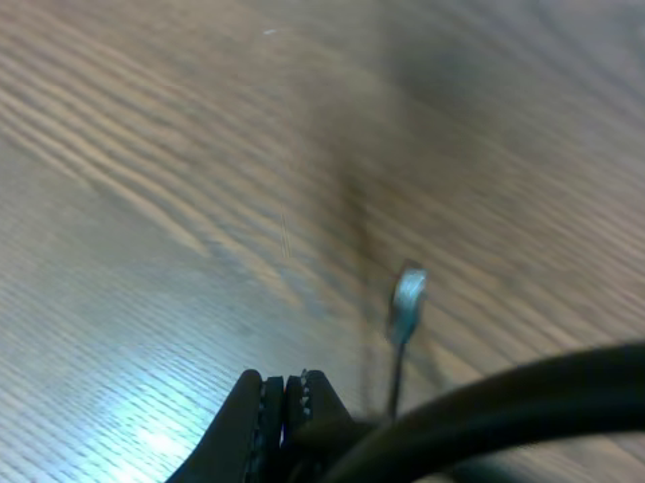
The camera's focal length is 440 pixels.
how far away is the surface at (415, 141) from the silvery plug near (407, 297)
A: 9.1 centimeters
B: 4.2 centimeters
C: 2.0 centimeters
A: 9.1 centimeters
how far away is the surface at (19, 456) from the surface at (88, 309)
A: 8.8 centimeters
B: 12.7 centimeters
A: 8.8 centimeters
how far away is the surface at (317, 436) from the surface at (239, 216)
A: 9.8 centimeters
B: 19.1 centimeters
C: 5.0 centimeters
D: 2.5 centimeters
B: 19.1 centimeters
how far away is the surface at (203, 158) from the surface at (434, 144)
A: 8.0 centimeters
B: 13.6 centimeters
B: 13.6 centimeters
